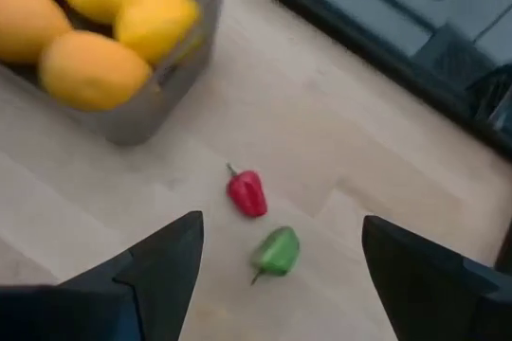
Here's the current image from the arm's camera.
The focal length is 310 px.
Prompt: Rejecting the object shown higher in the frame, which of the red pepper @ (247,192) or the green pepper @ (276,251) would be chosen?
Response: the green pepper

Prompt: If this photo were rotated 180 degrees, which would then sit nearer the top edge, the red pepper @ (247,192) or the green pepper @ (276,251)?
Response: the green pepper

